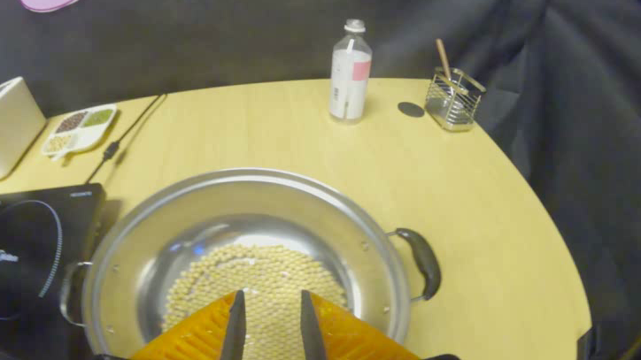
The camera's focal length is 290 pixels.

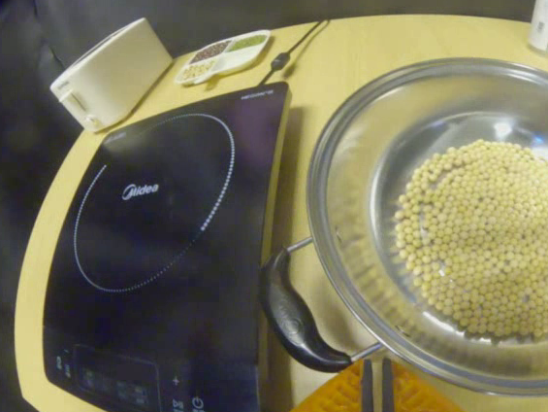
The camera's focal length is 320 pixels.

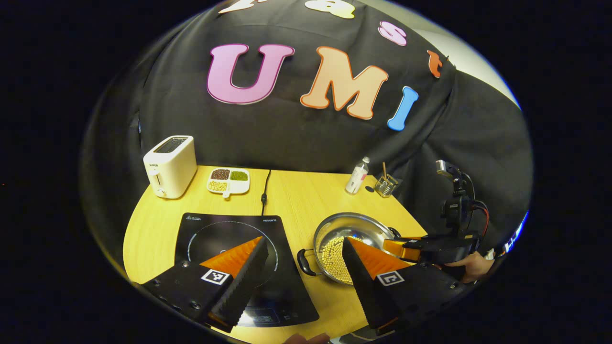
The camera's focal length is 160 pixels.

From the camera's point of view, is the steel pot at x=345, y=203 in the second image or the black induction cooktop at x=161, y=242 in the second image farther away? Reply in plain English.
The black induction cooktop sits farther back.

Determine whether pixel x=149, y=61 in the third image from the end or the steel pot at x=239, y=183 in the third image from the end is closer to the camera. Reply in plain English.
That would be the steel pot at x=239, y=183 in the third image from the end.

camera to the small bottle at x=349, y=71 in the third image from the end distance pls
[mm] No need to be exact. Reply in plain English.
Looks like 411 mm.

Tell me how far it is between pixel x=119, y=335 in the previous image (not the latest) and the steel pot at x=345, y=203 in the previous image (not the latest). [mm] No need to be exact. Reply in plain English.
Somewhere around 207 mm.

